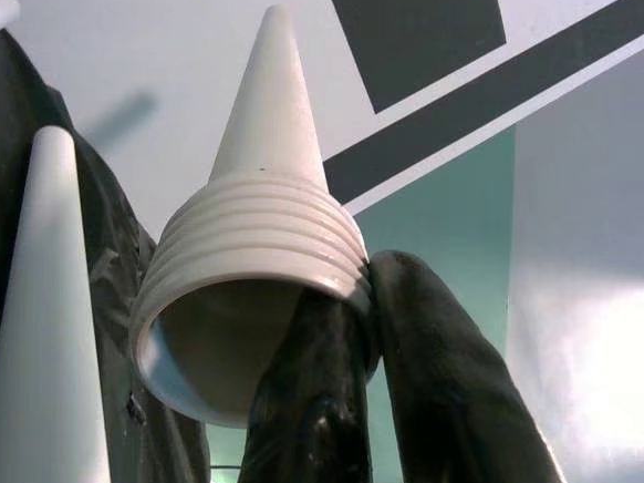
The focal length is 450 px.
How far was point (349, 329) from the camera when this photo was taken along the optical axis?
0.069m

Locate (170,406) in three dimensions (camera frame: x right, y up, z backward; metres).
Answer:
(-0.028, -0.031, -0.085)

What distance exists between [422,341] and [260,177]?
4.0 centimetres

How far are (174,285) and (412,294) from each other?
3.7 cm

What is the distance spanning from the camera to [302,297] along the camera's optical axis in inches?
2.86

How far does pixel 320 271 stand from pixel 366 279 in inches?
0.44

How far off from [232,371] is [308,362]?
0.118 ft

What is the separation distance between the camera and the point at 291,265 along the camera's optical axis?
0.070 meters

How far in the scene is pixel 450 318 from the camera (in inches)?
2.65

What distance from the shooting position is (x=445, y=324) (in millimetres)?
66

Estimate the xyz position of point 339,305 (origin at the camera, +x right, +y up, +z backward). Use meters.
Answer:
(0.003, -0.010, -0.072)

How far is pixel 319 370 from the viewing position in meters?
0.062

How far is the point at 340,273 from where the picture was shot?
75mm

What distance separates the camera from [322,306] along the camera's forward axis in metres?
0.070

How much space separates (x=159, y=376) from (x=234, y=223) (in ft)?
0.109

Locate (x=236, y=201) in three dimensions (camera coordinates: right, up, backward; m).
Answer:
(-0.015, 0.007, -0.078)

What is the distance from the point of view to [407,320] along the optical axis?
0.221 ft

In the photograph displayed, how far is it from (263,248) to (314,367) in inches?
0.78
